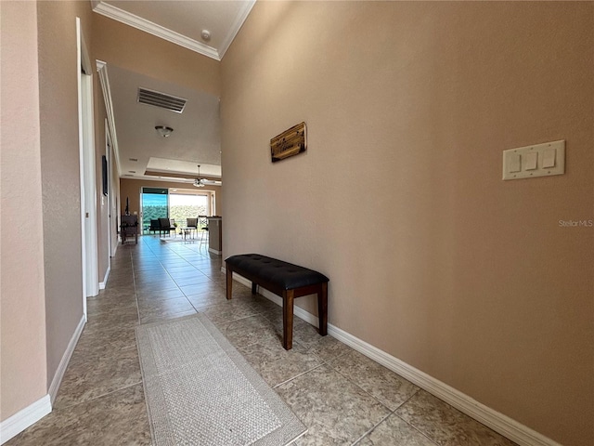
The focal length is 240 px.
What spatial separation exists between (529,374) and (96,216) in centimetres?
367

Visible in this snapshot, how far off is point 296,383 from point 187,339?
34.4 inches

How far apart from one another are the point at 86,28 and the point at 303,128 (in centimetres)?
241

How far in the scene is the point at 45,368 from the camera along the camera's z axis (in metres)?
1.04

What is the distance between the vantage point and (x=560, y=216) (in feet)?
2.67

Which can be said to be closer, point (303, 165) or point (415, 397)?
point (415, 397)

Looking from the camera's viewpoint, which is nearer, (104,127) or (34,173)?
(34,173)

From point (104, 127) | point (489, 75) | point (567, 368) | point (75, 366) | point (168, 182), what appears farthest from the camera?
point (168, 182)

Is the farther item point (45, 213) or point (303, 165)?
point (303, 165)

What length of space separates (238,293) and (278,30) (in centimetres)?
270

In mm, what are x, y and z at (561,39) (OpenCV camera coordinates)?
(886, -615, 804)

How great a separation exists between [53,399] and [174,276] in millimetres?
2471

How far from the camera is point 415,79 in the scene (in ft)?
3.98

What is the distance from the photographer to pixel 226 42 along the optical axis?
3168 millimetres

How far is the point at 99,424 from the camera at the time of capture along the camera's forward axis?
99cm

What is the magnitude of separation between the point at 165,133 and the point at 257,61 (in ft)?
11.0

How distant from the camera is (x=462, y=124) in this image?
104 cm

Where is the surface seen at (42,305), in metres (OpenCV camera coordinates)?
(-1.09, 0.35, 1.02)

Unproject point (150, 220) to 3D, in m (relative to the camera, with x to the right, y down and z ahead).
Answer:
(-6.72, -0.11, 11.02)

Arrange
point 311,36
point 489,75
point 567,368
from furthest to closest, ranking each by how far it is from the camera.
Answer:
point 311,36 > point 489,75 > point 567,368

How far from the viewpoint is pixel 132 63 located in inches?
114

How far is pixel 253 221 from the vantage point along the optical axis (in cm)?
274

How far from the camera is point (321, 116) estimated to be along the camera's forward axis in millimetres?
1788
